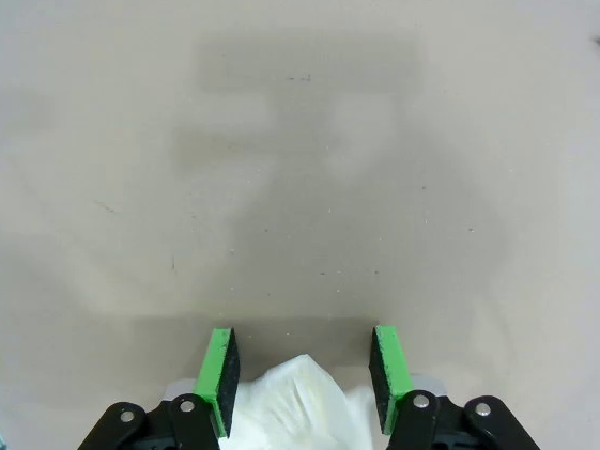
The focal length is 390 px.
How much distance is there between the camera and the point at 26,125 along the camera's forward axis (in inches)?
5.02

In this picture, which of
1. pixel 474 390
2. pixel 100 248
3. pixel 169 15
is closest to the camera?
pixel 169 15

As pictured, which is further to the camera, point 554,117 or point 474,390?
point 474,390

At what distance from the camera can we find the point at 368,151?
0.438 feet

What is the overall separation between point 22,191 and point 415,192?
0.159 m

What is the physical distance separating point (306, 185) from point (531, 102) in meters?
0.095

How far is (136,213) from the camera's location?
0.137 metres

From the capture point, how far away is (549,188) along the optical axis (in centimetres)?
13.8

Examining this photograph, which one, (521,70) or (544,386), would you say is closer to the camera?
(521,70)

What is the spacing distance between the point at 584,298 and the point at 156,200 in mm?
197

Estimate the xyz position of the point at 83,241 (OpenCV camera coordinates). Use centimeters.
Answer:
(-8.7, 0.6, 14.0)

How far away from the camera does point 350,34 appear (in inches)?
4.86

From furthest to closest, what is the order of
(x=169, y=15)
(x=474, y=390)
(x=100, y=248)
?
(x=474, y=390), (x=100, y=248), (x=169, y=15)

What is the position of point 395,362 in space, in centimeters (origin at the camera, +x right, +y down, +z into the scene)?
(3.0, 4.3, 11.4)

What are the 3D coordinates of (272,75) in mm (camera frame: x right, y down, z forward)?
(-10, -51, 127)

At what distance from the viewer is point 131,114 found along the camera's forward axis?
0.129 meters

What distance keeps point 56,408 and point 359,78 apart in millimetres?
214

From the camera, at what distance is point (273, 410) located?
0.482 feet

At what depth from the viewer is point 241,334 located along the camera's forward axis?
150 mm

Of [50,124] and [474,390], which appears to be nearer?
[50,124]

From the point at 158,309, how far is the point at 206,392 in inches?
2.26

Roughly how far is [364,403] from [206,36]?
0.162m

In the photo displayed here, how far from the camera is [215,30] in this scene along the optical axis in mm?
122
